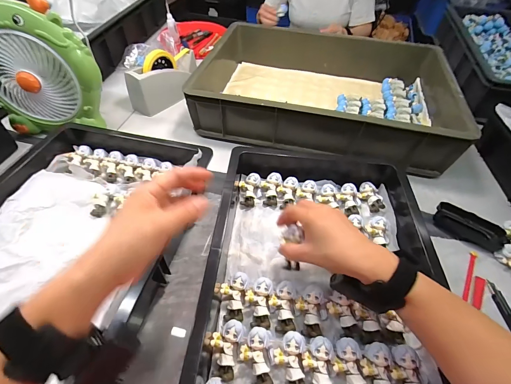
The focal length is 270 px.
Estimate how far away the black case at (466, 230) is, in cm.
52.3
